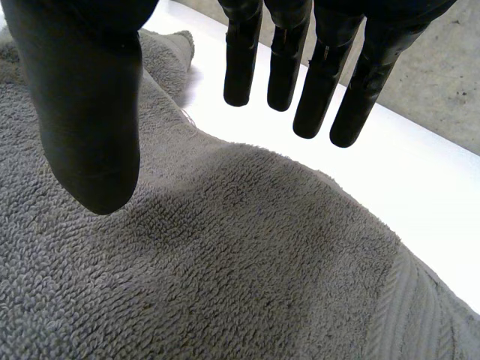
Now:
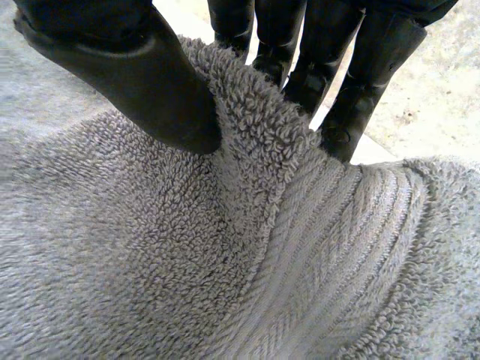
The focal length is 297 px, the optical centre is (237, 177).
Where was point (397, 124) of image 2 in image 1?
[451, 106]
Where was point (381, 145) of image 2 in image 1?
[433, 130]
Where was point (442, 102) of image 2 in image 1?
out of view
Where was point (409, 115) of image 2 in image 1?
[464, 94]
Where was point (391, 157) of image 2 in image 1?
[447, 141]
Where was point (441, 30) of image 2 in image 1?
out of view
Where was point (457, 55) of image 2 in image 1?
out of view
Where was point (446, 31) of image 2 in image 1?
out of view
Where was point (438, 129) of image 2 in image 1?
out of view
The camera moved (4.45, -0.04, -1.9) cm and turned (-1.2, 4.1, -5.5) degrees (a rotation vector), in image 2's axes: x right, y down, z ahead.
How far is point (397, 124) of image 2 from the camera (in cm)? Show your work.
In image 1: (451, 106)
Lens distortion: small
Corrected for the turn = (451, 106) rotated by (1.2, -4.1, 5.5) degrees = (427, 122)
Shift in x = 427 − 397 = 30 px
Pixels from centre = 427 − 237 = 190 px
Depth = (focal length × move right − pixels from centre × move ahead) / shift = (297 × 4.45 − 190 × (-1.9)) / 30 = (1321.65 − (-361)) / 30 = 1682.65 / 30 = 56.1 cm
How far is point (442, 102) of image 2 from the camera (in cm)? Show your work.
In image 1: out of view, so can't triangulate
Depth by eye ≈ 51.2 cm
